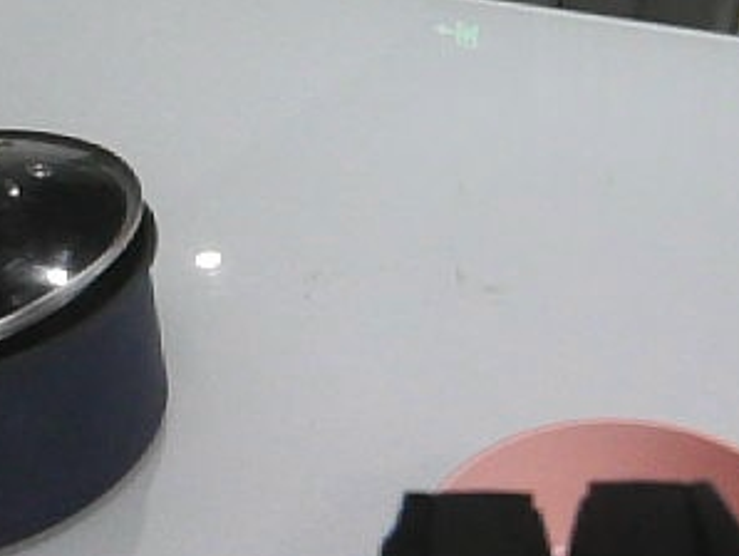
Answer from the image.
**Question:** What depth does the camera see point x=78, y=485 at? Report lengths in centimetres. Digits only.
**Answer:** 47.0

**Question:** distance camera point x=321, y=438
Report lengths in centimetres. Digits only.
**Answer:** 51.3

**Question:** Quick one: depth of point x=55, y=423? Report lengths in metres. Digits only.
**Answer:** 0.446

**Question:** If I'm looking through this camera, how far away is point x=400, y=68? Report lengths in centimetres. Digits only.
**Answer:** 84.7

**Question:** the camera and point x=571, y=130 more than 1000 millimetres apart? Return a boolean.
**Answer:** false

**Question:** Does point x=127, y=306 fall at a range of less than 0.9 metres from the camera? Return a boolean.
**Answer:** true

